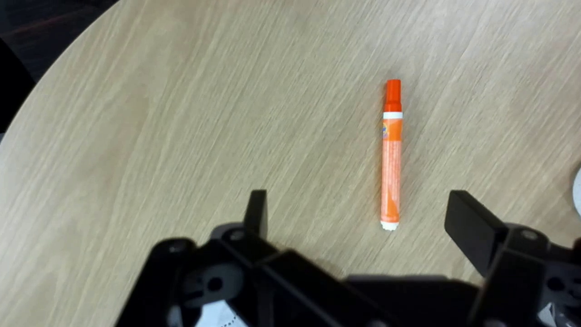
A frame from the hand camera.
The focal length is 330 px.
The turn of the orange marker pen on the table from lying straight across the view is 90°.
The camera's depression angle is 81°.
